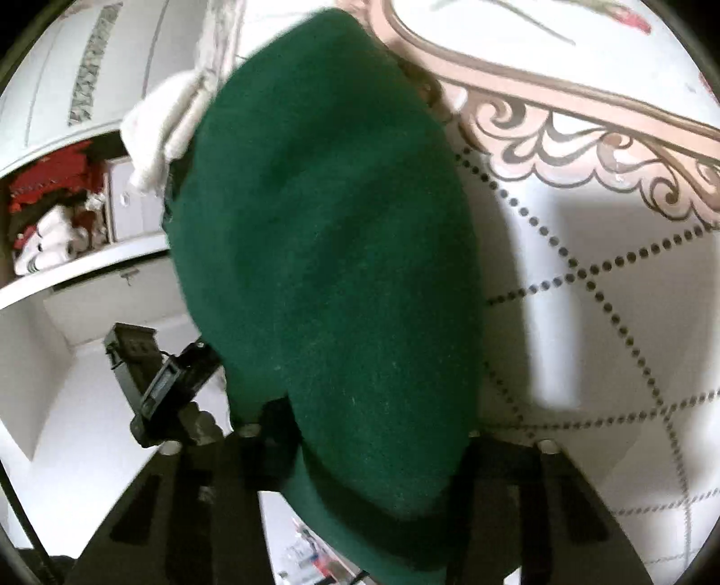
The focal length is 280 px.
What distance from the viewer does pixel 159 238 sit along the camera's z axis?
1390 millimetres

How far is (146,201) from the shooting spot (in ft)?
4.170

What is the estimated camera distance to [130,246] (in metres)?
1.268
